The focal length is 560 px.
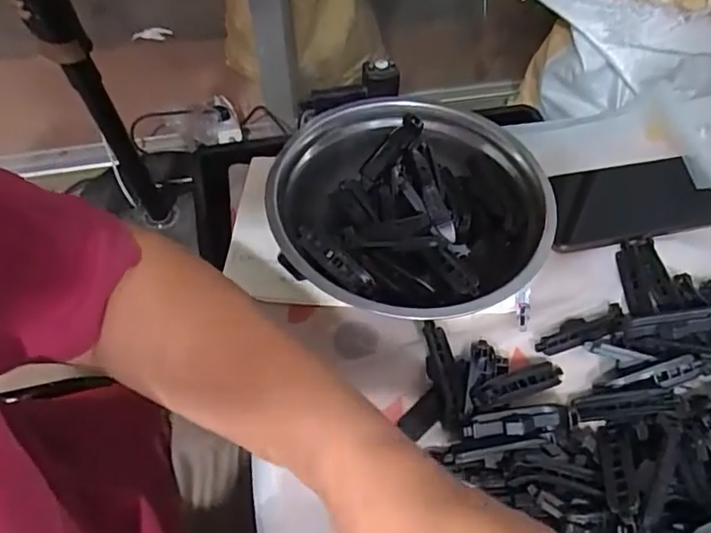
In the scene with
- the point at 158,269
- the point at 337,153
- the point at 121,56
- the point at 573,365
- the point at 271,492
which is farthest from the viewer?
the point at 121,56

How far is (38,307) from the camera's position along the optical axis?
254 mm

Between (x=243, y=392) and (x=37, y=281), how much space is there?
0.099 metres

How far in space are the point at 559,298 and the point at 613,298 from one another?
0.138 ft

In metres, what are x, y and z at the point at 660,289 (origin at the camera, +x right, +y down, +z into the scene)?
(0.238, 0.018, 0.418)

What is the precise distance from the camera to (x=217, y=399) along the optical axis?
26.1cm

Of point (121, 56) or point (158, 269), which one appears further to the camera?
point (121, 56)

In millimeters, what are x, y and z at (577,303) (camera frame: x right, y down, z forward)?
(172, 29, 418)

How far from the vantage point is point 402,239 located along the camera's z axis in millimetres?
393

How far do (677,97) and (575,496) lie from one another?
919mm

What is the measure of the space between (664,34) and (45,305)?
1.033 metres

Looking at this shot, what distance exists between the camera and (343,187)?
464mm

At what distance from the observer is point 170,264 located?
301mm

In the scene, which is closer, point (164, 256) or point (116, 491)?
point (164, 256)

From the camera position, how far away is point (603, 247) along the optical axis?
1.450ft

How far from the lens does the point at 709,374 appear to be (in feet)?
1.260

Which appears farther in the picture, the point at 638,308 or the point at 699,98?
the point at 699,98

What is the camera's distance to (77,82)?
33.23 inches

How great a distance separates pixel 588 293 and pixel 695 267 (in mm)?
104

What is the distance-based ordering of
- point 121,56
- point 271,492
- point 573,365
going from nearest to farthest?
point 271,492
point 573,365
point 121,56

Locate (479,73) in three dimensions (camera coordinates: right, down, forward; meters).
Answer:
(0.301, -0.464, 1.326)

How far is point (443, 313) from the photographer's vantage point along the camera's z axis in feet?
1.153

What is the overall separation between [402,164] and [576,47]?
758 millimetres
